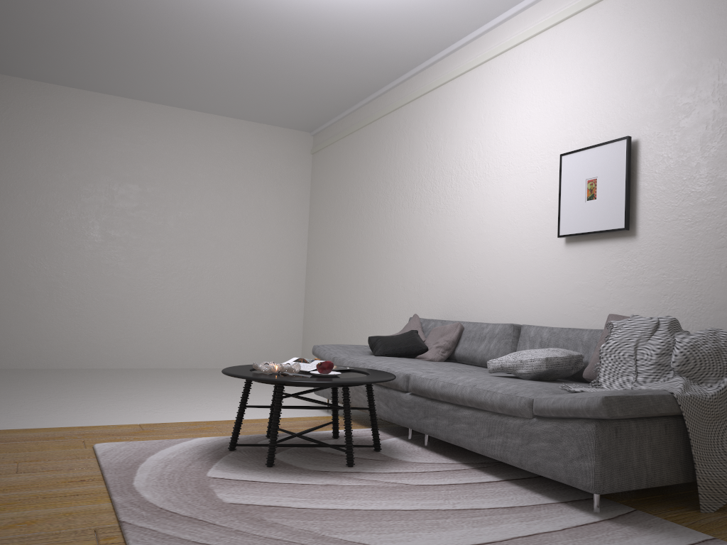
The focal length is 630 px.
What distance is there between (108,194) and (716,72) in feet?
21.1

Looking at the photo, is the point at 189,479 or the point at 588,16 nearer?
the point at 189,479

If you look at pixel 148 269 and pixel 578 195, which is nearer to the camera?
pixel 578 195

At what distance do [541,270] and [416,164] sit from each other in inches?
83.3

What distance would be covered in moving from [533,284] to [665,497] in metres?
1.94

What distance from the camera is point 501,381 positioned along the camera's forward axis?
3.25 m

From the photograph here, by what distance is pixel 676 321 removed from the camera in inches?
122

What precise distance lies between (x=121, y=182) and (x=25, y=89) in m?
1.39

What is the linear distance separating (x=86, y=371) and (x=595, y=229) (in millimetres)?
5658

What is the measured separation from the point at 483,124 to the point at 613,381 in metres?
2.79

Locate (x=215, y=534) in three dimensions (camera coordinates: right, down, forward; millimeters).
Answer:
(-582, 880, 2116)

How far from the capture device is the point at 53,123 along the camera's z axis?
7.13 meters

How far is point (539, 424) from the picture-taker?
9.07 ft

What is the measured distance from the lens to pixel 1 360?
6.82 meters

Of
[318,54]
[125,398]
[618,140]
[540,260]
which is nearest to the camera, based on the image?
[618,140]

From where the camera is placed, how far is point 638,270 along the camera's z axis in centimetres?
375

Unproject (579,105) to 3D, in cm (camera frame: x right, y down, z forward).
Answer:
(130, -114, 427)

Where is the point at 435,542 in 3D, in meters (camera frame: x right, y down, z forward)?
(0.16, 0.92, 2.14)

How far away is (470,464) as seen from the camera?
3.29 metres

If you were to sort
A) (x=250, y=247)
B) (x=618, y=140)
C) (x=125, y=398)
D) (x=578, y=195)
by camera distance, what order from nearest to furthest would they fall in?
(x=618, y=140) < (x=578, y=195) < (x=125, y=398) < (x=250, y=247)

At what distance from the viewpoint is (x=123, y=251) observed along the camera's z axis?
7.44m

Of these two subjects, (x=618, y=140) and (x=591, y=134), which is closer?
(x=618, y=140)

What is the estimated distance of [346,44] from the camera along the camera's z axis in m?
5.72
